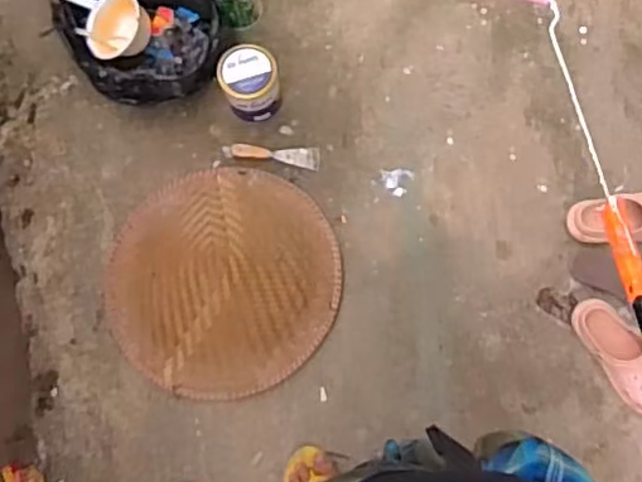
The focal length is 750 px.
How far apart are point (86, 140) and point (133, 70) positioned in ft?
0.548

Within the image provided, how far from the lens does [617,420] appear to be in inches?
52.89

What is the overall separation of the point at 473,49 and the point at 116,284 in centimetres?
84.9

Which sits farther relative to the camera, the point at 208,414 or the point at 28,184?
the point at 28,184

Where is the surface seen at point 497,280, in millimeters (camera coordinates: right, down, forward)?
(342, 76, 1425)

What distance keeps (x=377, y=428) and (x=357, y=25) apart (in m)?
0.816

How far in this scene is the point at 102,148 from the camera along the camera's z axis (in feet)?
4.981

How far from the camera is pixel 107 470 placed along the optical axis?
1.361 m

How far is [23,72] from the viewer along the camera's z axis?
1.559 m

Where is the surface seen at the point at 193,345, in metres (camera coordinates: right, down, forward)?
(-0.216, 0.178, 1.351)

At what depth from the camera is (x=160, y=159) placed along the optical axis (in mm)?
1502

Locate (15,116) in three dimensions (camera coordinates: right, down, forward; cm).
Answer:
(-60.3, -25.1, 155.5)

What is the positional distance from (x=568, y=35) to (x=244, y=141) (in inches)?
28.58

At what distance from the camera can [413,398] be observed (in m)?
1.366

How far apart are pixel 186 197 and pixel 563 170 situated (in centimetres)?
74.3

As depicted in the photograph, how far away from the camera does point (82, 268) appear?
1.453 metres

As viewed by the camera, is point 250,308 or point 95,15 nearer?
point 250,308

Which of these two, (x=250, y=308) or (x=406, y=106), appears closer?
(x=250, y=308)

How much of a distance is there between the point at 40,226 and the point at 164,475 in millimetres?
527

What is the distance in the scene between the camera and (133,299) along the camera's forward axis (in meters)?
1.409

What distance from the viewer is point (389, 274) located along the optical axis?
1.429m
